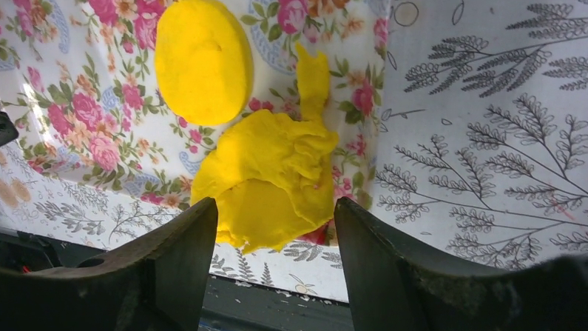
### With x growing to the right, is centre_x minus the irregular yellow dough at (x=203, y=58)'s x greater than zero?
yes

### Compared with the left side of the image, does the right side show more or less of the floral tray at (x=63, y=37)?
less

